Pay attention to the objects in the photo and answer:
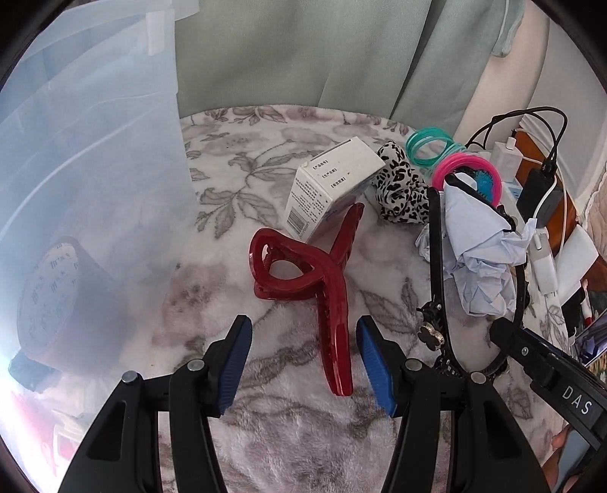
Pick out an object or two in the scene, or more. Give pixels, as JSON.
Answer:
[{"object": "dark round tin", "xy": [57, 299]}]

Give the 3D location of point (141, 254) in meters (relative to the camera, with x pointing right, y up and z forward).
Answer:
(-0.087, 0.003, 0.104)

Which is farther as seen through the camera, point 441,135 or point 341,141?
point 341,141

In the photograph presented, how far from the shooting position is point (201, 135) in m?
0.246

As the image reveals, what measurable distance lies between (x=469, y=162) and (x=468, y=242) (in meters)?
0.094

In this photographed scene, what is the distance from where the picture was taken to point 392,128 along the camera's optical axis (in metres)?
0.279

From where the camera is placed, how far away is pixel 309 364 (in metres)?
0.118

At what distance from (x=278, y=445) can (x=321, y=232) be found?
0.131 meters

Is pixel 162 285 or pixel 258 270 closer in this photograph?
pixel 258 270

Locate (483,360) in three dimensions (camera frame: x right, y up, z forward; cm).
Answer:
(12.9, -7.1, 11.8)

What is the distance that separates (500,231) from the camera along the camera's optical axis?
0.093 meters

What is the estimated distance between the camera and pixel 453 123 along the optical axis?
0.270 m

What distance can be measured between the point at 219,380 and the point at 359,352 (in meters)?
0.082

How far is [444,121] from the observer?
26.9 cm

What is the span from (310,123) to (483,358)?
315 mm

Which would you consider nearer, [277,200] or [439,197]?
[439,197]

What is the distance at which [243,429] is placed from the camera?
0.313 feet

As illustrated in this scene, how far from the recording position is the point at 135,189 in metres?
0.087
